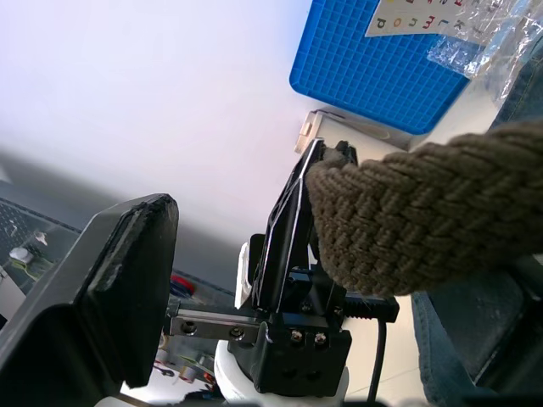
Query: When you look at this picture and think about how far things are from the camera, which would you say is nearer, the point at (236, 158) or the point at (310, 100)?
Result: The point at (310, 100)
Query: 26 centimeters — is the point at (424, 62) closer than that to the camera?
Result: No
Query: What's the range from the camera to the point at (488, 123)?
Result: Approximately 38.7 centimeters
